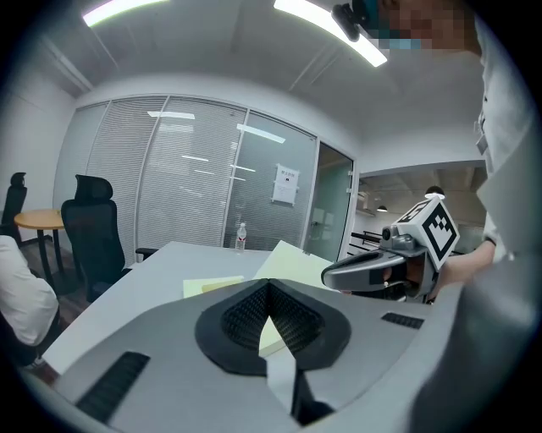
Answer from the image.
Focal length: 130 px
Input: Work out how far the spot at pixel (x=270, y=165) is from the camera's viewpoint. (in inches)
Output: Roughly 60.2 in.
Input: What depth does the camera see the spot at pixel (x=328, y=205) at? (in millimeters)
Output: Roughly 2201 mm.
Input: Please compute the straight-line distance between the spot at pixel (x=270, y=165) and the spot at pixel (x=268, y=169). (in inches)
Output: Roughly 2.6 in.
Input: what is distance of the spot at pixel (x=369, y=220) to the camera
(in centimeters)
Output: Roughly 307.5 cm.
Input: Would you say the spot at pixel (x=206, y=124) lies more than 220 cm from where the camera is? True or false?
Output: False.
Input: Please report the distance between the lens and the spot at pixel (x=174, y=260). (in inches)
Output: Roughly 23.2 in.
